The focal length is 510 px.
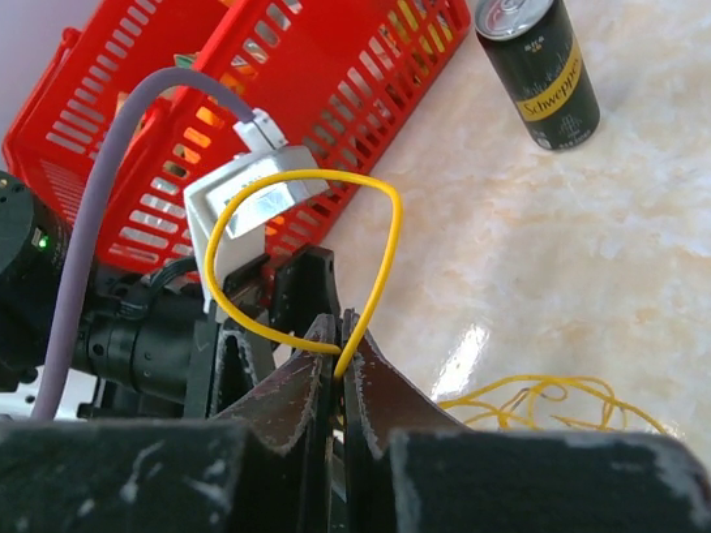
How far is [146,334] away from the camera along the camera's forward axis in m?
0.232

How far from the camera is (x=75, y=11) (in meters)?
0.596

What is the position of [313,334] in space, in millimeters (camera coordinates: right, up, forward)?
(-10, -17, 126)

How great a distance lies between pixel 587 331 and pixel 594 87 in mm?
213

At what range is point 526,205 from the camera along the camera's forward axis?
43.3cm

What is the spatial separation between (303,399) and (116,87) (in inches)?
24.73

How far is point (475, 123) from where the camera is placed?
49.3 centimetres

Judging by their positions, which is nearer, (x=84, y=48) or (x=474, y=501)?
(x=474, y=501)

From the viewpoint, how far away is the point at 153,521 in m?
0.030

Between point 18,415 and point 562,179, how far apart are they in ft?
1.619

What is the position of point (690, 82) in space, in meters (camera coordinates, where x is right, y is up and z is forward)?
(0.258, 0.142, 0.387)

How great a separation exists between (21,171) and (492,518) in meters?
0.615

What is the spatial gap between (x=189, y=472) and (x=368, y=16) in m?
0.466

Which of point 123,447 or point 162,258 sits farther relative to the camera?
point 162,258

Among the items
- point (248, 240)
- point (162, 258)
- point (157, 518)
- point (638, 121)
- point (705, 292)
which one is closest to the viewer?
point (157, 518)

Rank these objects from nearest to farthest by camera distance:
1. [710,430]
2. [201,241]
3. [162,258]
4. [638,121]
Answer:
[201,241], [710,430], [638,121], [162,258]

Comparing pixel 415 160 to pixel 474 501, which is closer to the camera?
pixel 474 501

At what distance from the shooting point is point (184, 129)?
1.238 feet

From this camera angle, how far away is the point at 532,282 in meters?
0.407

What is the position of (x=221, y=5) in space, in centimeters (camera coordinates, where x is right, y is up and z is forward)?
(-16.6, 32.2, 61.9)

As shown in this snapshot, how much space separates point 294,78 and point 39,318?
0.949 ft

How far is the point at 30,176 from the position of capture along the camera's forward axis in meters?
0.515

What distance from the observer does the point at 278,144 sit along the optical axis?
218 millimetres
